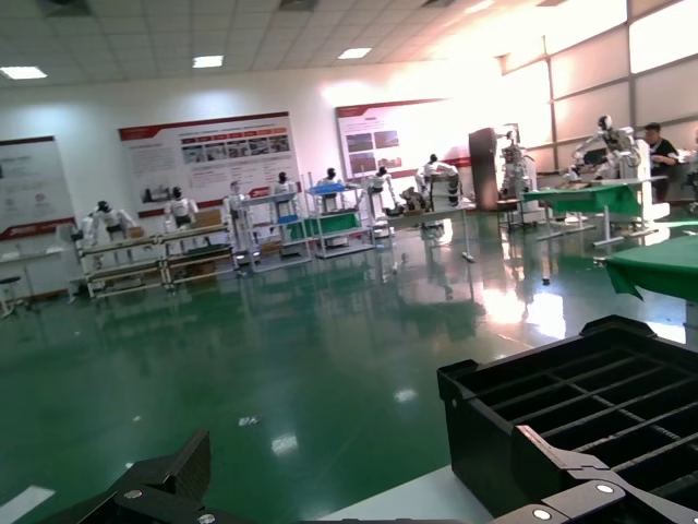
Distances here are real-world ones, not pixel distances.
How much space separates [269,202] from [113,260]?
2488 millimetres

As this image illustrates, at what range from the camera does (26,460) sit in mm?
2215

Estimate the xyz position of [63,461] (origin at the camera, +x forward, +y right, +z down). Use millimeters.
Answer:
(2155, -1438, 1024)

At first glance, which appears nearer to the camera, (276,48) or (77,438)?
(77,438)

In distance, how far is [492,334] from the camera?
296.5 centimetres

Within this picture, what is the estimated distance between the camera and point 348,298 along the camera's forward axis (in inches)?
170.82

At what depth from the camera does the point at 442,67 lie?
8.33m

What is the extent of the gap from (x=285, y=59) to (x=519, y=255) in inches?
198.40

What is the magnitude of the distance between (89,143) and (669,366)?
821.8 centimetres

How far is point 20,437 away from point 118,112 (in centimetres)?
605.8

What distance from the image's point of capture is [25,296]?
6.57 meters

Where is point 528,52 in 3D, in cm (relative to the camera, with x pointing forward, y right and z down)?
(806.4, 346.6, -393.4)

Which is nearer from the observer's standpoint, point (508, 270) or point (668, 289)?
point (668, 289)

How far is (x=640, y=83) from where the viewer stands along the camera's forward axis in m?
6.74

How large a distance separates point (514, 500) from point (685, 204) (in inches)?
270.09

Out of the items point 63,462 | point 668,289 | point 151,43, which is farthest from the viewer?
point 151,43

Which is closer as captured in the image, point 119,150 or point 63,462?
point 63,462

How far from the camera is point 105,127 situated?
7.04m

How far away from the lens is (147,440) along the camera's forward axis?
2.25 metres

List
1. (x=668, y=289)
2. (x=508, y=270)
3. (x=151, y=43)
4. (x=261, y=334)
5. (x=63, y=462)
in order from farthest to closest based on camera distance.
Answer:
(x=151, y=43) → (x=508, y=270) → (x=261, y=334) → (x=63, y=462) → (x=668, y=289)

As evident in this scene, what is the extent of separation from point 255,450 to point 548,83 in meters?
8.32

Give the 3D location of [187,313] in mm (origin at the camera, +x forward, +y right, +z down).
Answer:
(4682, -1744, 589)

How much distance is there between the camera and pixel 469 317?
11.043ft
